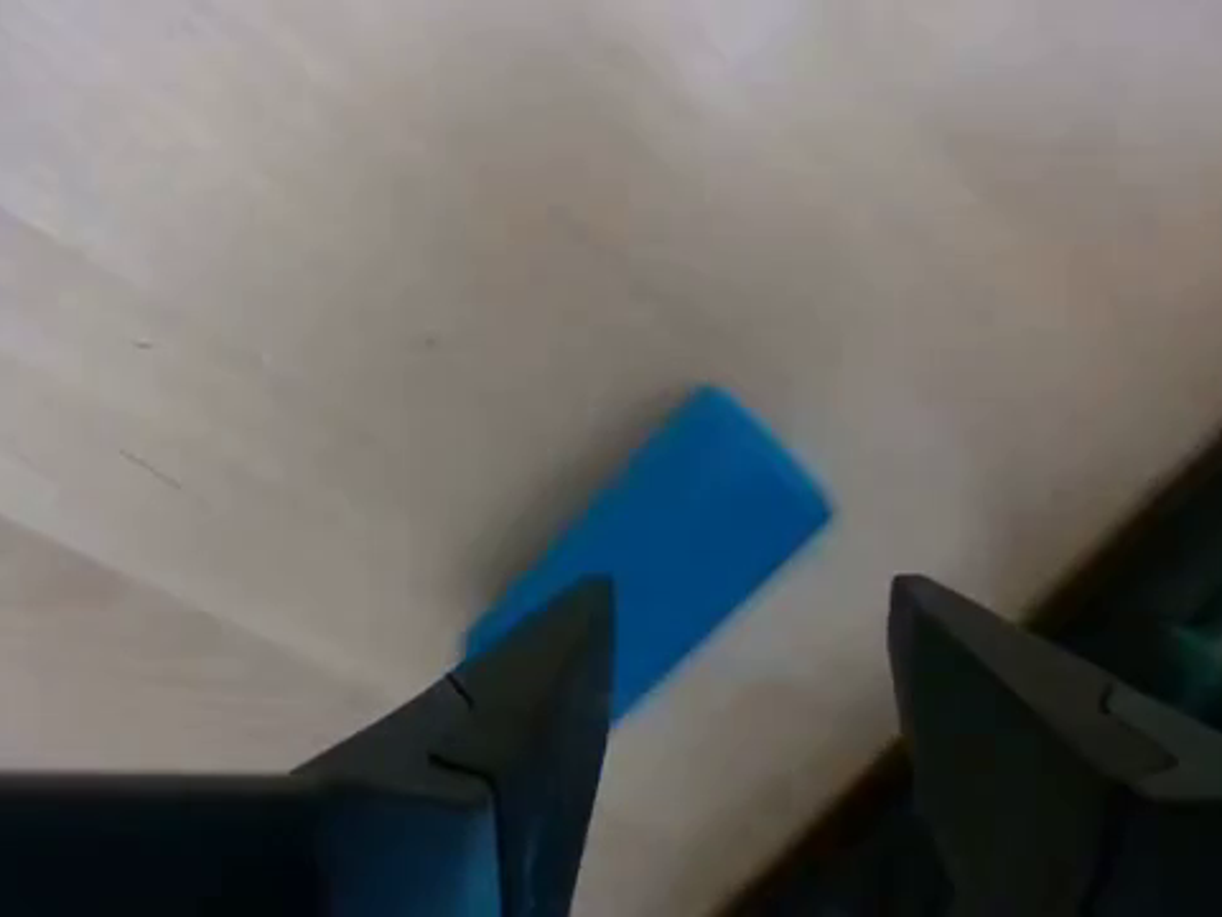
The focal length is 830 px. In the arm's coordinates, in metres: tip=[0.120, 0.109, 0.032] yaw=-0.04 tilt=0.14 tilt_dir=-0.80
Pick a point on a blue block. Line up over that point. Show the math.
Blue block: pixel (650, 551)
Spot straight below the gripper: (732, 521)
Offset right in the picture ≈ -0.013 m
Offset up in the picture ≈ -0.005 m
Picture right, in the arm's axes = (cos(yaw), sin(yaw)) = (cos(-0.04), sin(-0.04)) = (0.999, -0.040)
Picture up, in the arm's axes = (-sin(yaw), cos(yaw)) = (0.040, 0.999)
Move = offset right × picture right + offset up × picture up = -0.013 × (0.999, -0.040) + (-0.005) × (0.040, 0.999) = (-0.013, -0.004) m
Target = tip + move = (0.120, 0.109) + (-0.013, -0.004) = (0.107, 0.105) m
Length of the move = √((-0.013)² + (-0.004)²) = 0.014 m
Lined up before moving (within 0.02 m)? 0.014 < 0.02, so yes
